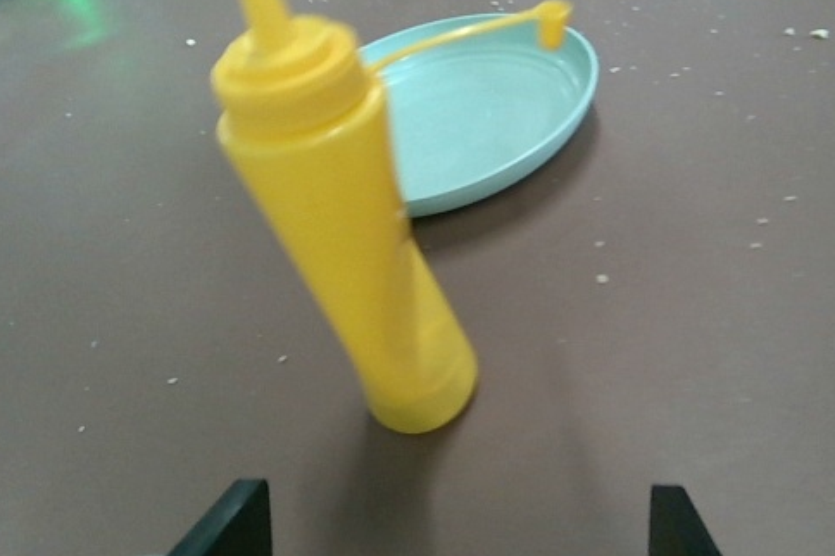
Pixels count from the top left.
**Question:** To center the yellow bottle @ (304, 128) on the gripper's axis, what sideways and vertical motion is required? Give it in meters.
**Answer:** Left: 0.041 m, up: 0.091 m.

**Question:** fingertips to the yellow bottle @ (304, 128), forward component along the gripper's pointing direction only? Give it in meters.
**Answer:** 0.016 m.

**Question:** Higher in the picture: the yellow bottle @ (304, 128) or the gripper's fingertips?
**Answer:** The yellow bottle @ (304, 128).

